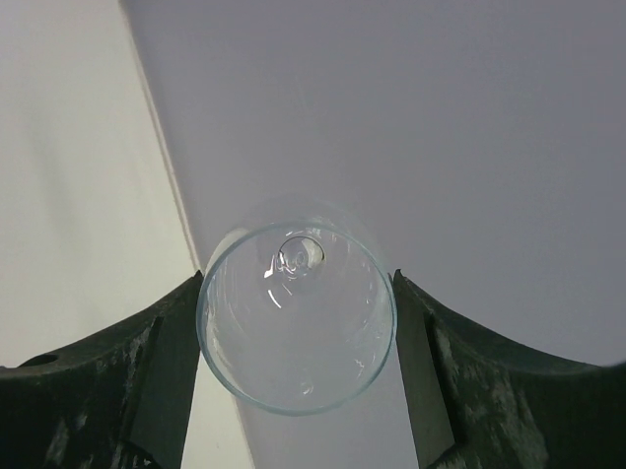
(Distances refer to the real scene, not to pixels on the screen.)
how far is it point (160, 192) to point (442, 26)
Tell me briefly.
~43.7 cm
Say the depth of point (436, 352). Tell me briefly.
Close to 9.5 cm.
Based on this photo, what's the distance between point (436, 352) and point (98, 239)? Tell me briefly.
About 46.2 cm apart.
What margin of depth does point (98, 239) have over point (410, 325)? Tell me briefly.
Just about 33.8 cm.
